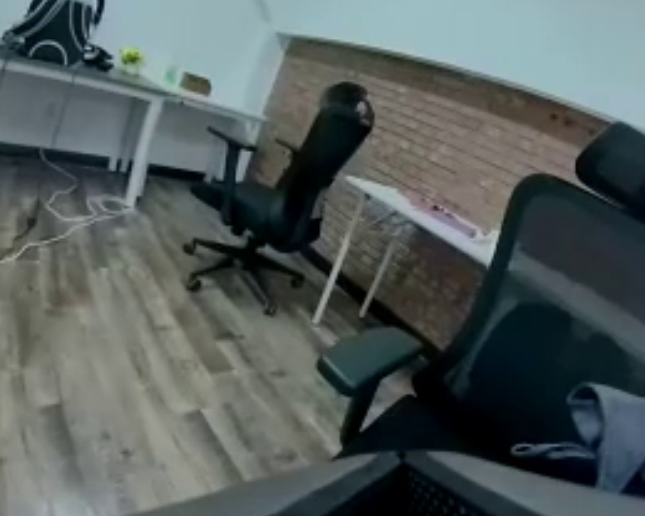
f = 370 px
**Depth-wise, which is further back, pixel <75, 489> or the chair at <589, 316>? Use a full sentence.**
Given pixel <75, 489> and the chair at <589, 316>, the farther one from the lens is pixel <75, 489>.

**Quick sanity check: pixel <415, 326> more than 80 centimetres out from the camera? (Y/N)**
Y

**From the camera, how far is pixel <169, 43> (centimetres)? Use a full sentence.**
Pixel <169, 43> is at a depth of 242.5 centimetres.

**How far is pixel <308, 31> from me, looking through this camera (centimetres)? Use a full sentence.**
The distance from the camera to pixel <308, 31> is 244.0 centimetres.

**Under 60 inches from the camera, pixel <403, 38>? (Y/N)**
N

